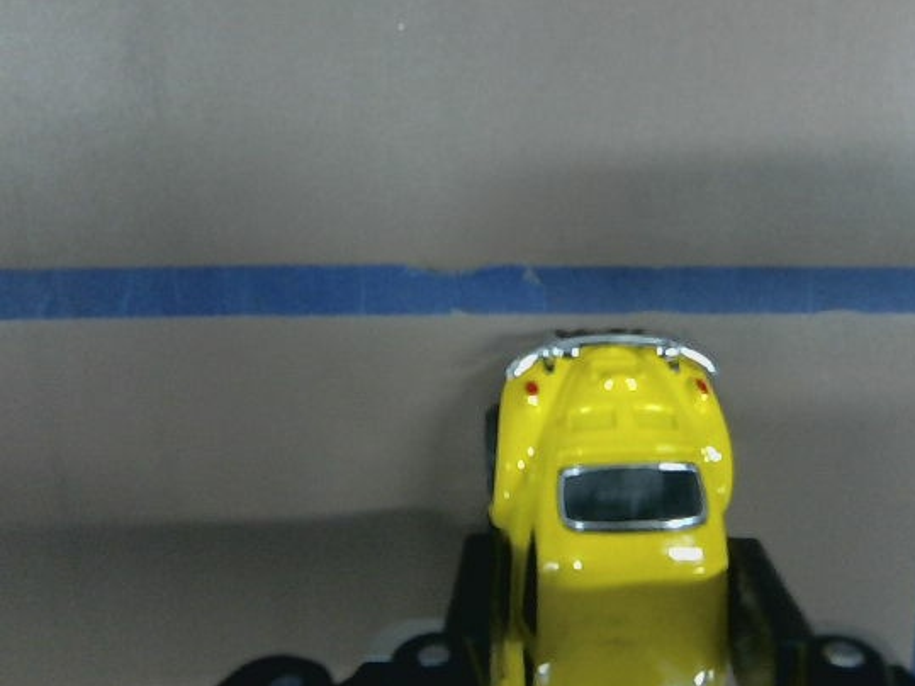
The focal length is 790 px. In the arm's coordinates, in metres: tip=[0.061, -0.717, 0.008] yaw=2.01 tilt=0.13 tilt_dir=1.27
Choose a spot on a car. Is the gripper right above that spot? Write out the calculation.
Car: pixel (608, 445)
Where the gripper would land: (597, 544)
Gap right in the image ≈ -0.003 m
Gap up in the image ≈ 0.037 m
Image right, in the arm's axes = (cos(yaw), sin(yaw)) = (cos(2.01), sin(2.01)) = (-0.425, 0.905)
Image up, in the arm's axes = (-sin(yaw), cos(yaw)) = (-0.905, -0.425)
Move = gap right * image right + gap up * image up = -0.003 * (-0.425, 0.905) + 0.037 * (-0.905, -0.425) = (-0.032, -0.018) m
New position = tip + move = (0.061, -0.717) + (-0.032, -0.018) = (0.029, -0.735) m
Distance to move = sqrt((-0.032)^2 + (-0.018)^2) = 0.037 m
Lined up (within 0.02 m)? 0.037 >= 0.02, so no
